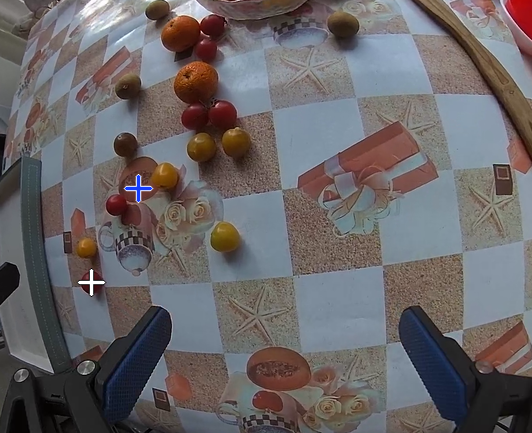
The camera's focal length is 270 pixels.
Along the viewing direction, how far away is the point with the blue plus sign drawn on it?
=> ~0.229 m
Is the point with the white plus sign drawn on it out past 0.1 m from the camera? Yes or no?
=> yes
